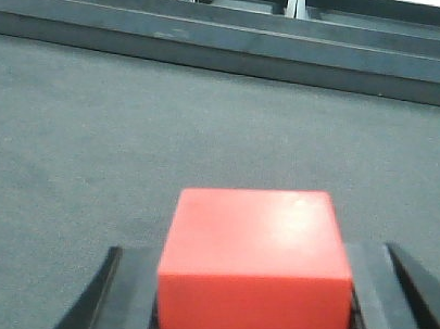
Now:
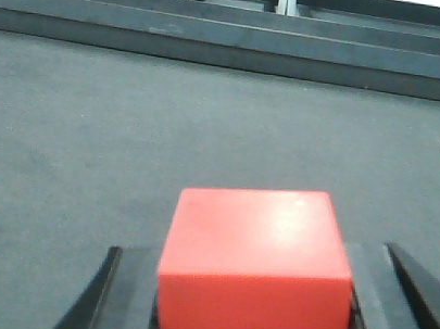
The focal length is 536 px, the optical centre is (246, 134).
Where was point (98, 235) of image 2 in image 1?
[98, 258]
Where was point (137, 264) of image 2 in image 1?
on the gripper
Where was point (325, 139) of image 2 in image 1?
[338, 151]
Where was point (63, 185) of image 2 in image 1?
[62, 202]
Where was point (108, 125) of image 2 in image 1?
[111, 136]
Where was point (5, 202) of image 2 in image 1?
[1, 222]
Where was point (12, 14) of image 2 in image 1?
[14, 19]
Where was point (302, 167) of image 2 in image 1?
[315, 182]
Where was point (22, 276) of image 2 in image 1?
[15, 306]
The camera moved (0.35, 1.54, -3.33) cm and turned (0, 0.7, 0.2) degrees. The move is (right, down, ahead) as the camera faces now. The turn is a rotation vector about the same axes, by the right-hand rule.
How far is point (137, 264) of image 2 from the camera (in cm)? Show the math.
Match in image 1: it moves with the camera, so can't triangulate
Estimated depth ≈ 10.1 cm
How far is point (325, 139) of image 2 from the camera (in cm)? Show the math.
Match in image 1: (338, 151)
Lens distortion: small
With the camera's turn undone = (338, 151) rotated by (0, -0.7, -0.2) degrees = (331, 151)
Shift in y = 151 − 139 = 12 px
Pixels from centre = 151 − 134 = 17 px
Depth = (focal length × move down − pixels from centre × move ahead) / shift = (536 × 1.54 − 17 × (-3.33)) / 12 = (825.44 − (-56.61)) / 12 = 882.05 / 12 = 73.5 cm
